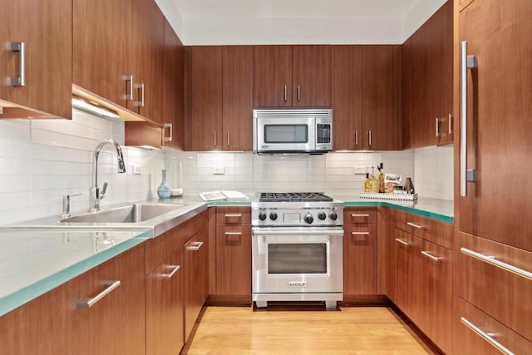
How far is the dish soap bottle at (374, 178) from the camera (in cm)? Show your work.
Edges: (374, 166), (374, 192)
True size ≈ 24.5 cm
Apparent size = 192 − 166 = 26 px
Focal length ≈ 340 px
Depth = focal length × true size ÷ apparent size = 340 × 24.5 ÷ 26 = 320.4 cm
